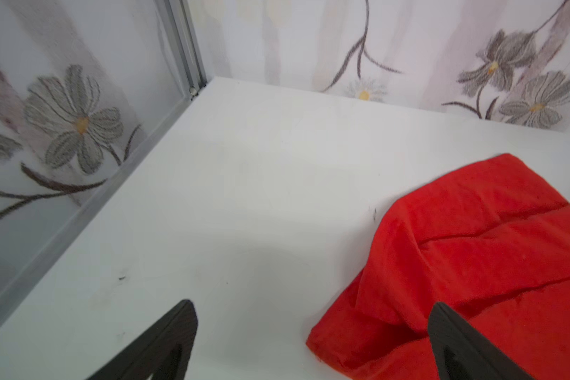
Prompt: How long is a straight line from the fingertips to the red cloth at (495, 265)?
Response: 9.0 in.

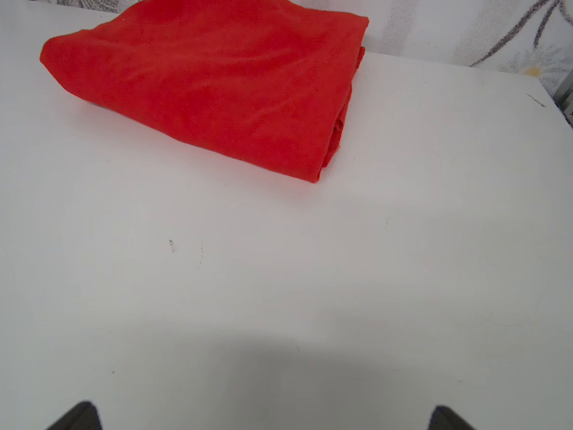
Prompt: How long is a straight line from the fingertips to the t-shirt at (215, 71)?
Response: 10.1 in.

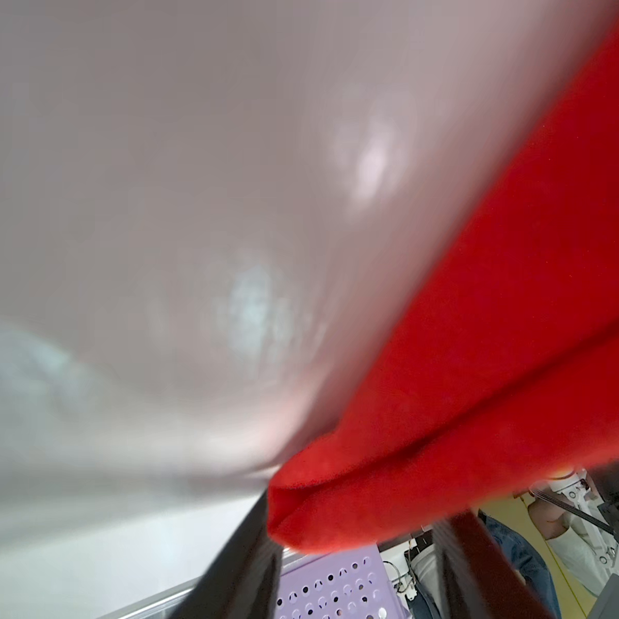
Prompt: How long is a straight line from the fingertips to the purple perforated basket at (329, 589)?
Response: 15.4 in.

